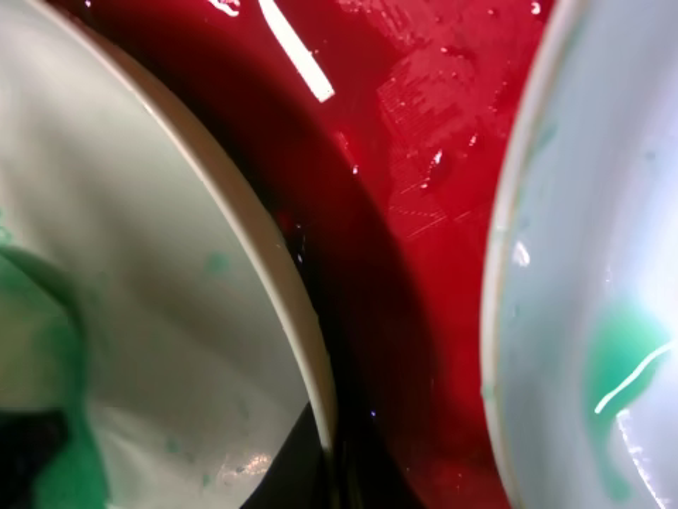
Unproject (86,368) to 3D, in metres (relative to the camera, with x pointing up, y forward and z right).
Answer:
(-0.032, 0.126, -0.070)

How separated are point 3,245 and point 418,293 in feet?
0.37

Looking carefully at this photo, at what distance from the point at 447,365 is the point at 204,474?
0.08 meters

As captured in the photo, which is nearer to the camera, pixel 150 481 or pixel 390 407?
pixel 390 407

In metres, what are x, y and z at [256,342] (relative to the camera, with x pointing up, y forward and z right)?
(-0.019, 0.099, -0.018)

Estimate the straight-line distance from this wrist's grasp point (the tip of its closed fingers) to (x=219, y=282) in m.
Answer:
0.04

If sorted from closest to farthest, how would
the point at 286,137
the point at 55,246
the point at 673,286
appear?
the point at 673,286 → the point at 286,137 → the point at 55,246

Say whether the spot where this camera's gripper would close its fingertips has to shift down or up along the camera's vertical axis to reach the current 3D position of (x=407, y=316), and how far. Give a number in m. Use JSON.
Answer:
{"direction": "up", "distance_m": 0.023}

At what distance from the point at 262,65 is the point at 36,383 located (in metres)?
0.10

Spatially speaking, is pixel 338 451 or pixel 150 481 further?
pixel 150 481

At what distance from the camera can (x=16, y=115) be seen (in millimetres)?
105

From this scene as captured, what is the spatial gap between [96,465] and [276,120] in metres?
0.12

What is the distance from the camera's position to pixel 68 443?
0.13 m

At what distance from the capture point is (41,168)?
0.350ft

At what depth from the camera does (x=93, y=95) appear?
94 mm

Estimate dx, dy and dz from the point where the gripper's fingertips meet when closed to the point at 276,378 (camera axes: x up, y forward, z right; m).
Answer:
(0.008, 0.005, -0.013)

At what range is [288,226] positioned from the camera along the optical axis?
8.7 cm

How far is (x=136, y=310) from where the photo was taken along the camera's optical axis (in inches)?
4.38

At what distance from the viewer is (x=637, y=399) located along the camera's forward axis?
67mm

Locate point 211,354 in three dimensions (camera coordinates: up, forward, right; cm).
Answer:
(-2.3, 10.6, -3.0)

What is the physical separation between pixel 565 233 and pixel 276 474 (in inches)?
2.05

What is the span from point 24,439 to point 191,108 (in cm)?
9.9

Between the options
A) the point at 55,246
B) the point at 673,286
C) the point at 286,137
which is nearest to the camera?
the point at 673,286

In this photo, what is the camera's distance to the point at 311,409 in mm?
86

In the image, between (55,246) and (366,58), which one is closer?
(366,58)

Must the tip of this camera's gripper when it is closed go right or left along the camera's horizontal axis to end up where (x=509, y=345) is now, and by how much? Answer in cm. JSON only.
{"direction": "right", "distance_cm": 2.8}

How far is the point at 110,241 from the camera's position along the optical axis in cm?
10.6
